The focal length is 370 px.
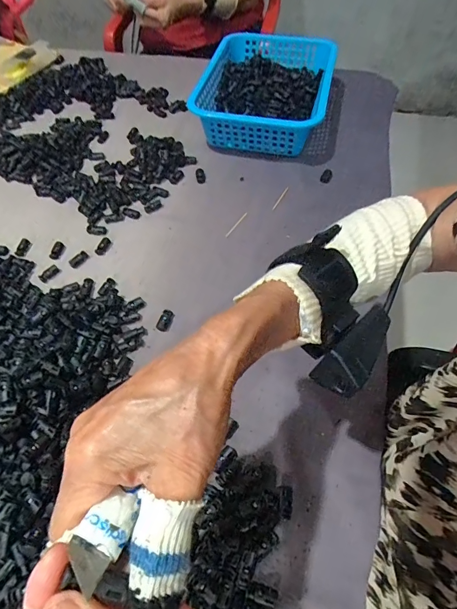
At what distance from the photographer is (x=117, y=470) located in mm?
159

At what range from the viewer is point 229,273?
49.6cm

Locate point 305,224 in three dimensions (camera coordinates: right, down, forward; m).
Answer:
(0.114, -0.119, 0.549)

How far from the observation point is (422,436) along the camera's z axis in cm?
34.0

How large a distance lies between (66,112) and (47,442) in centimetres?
65.7

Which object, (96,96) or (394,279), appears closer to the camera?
(394,279)

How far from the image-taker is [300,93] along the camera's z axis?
66.1 centimetres

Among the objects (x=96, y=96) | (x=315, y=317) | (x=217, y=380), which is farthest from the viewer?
(x=96, y=96)

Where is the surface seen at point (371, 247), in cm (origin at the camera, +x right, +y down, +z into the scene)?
(10.0, -4.0, 26.1)

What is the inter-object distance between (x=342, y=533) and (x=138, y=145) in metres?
0.639

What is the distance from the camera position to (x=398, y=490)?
0.304 metres

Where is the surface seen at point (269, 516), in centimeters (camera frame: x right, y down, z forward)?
(3.7, 19.2, 33.6)

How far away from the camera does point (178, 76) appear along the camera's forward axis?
89.2 centimetres

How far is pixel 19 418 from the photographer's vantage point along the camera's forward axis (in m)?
0.369

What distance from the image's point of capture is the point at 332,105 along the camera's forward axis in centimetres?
71.9

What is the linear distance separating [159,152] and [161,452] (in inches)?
22.88

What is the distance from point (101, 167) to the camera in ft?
2.071

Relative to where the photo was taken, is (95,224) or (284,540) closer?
(284,540)

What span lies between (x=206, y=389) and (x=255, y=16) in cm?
116.1

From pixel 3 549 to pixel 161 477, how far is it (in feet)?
0.830

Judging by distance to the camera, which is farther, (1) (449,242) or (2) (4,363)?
(2) (4,363)

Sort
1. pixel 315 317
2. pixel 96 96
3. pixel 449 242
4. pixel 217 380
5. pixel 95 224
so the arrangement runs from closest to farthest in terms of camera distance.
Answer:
pixel 217 380 < pixel 315 317 < pixel 449 242 < pixel 95 224 < pixel 96 96

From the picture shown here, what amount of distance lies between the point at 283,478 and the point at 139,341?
0.730 ft
